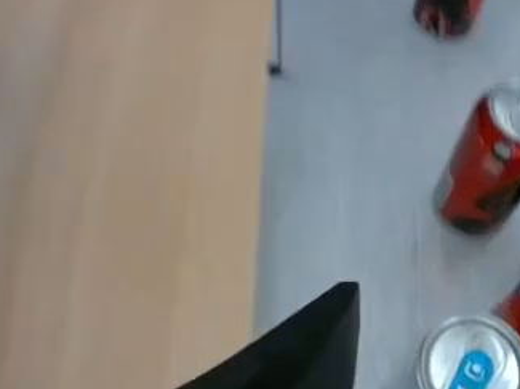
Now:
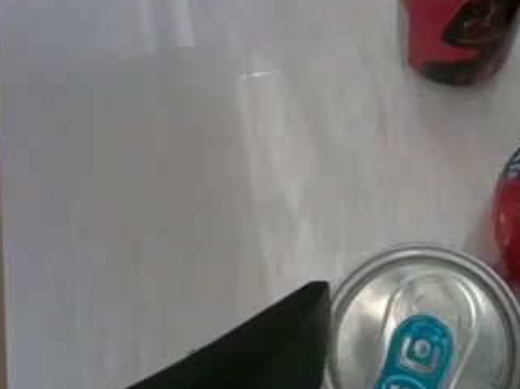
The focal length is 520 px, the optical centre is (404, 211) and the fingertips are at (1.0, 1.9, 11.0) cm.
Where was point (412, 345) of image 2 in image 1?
[471, 365]
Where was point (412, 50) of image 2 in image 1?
[448, 206]
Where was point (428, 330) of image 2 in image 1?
[480, 359]
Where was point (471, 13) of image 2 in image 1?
[497, 195]
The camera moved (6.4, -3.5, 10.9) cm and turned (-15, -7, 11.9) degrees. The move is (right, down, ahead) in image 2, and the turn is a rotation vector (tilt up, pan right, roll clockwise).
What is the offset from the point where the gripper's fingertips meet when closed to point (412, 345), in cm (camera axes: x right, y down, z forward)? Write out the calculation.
In image 1: (471, 365)
Lens distortion: small
With the camera's turn undone = (471, 365) rotated by (15, 7, -11.9) degrees = (549, 204)
Shift in y = 204 - 345 = -141 px
Pixels from centre = 204 - 211 = -7 px
Depth = (focal length * move down - pixels from centre * move ahead) / shift = (520 * (-3.5) - (-7) * 10.9) / (-141) = (-1820 - (-76.3)) / (-141) = -1743.7 / (-141) = 12.4 cm
Right of the camera = (x - centre x) * depth / focal length = (412 - 404) * 12.4 / 520 = 0.2 cm
Down from the camera = (y - centre y) * depth / focal length = (345 - 211) * 12.4 / 520 = 3.2 cm
From the fingertips = (right, down, depth) - fingertips = (0.2, 3.2, 12.4) - (1.0, 1.9, 11.0) = (-0.8, 1.3, 1.4) cm
If I closed now, would that point be between the fingertips? maybe
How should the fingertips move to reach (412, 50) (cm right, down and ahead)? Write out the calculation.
In image 1: (448, 206)
Lens distortion: small
With the camera's turn undone = (448, 206) rotated by (15, 7, -11.9) degrees = (499, 49)
Shift in x = 499 - 412 = 87 px
Pixels from centre = 499 - 404 = 95 px
Depth = (focal length * move right - pixels from centre * move ahead) / shift = (520 * 6.4 - 95 * 10.9) / 87 = (3328 - 1035.5) / 87 = 2292.5 / 87 = 26.4 cm
Right of the camera = (x - centre x) * depth / focal length = (412 - 404) * 26.4 / 520 = 0.4 cm
Down from the camera = (y - centre y) * depth / focal length = (50 - 211) * 26.4 / 520 = -8.2 cm
From the fingertips = (right, down, depth) - fingertips = (0.4, -8.2, 26.4) - (1.0, 1.9, 11.0) = (-0.6, -10.1, 15.4) cm
If I closed now, would that point be between the fingertips? no
